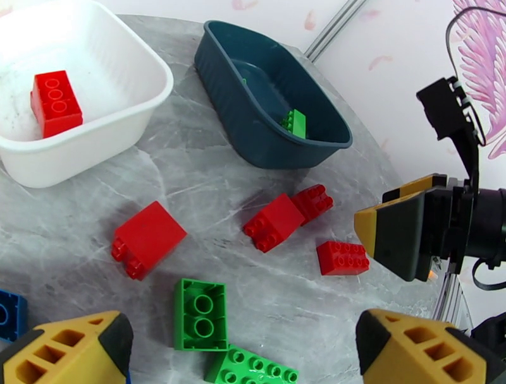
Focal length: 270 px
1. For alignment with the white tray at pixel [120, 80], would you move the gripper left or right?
Left
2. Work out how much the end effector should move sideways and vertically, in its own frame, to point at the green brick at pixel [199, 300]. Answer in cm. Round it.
Left 3 cm, down 5 cm
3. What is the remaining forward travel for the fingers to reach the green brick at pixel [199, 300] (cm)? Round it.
Approximately 6 cm
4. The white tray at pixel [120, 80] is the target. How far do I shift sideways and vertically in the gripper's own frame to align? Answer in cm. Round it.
Left 13 cm, up 9 cm
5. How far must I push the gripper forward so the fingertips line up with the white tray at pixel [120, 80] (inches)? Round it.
Approximately 8 in
